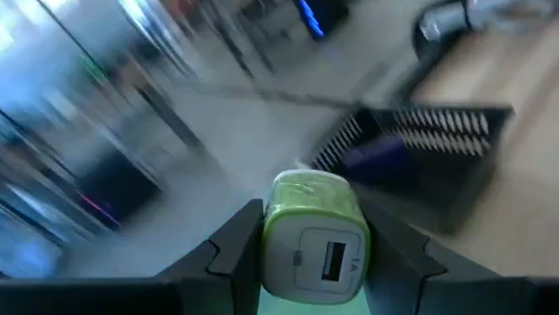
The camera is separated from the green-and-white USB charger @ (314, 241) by 0.08 meters.
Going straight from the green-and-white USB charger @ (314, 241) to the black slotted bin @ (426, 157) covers 0.28 meters.
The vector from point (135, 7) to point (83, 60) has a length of 0.64 meters.
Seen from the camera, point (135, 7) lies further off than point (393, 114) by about 2.40 meters.
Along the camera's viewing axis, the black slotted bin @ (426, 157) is 0.32 meters out.
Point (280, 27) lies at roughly 2.97 meters from the camera.
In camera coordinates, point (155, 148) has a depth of 2.88 meters.
